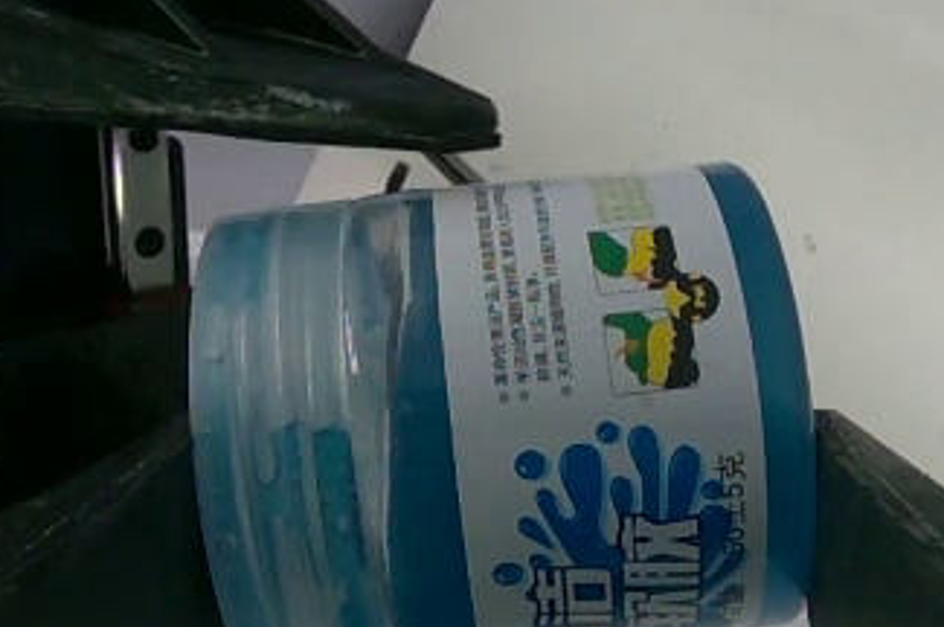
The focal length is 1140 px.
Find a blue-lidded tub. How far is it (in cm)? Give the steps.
Position in the image: (509, 425)
Opposite edges: (195, 453), (808, 394)
Size in pixels = √((808 - 195)² + (453 - 394)²) = 616 px
Actual size ≈ 6.8 cm
Depth = focal length · actual size / size in pixels = 1140 · 6.8 / 616 = 12.6 cm
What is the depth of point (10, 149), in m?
0.196
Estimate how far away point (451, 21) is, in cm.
75.0
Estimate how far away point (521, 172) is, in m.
0.653
